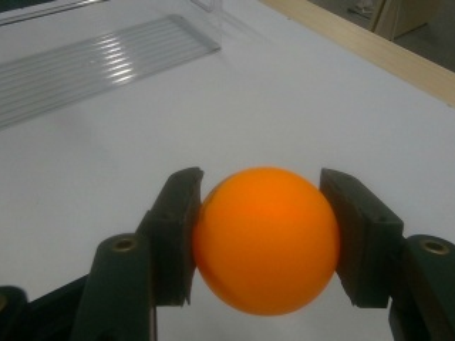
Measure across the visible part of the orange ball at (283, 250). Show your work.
True size ≈ 3.6 cm
Edge pixels: (200, 209), (331, 274)
Apparent size = √((331 - 200)² + (274 - 209)²) = 146 px
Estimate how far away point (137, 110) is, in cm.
25.4
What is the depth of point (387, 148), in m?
0.237
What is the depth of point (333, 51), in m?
0.325
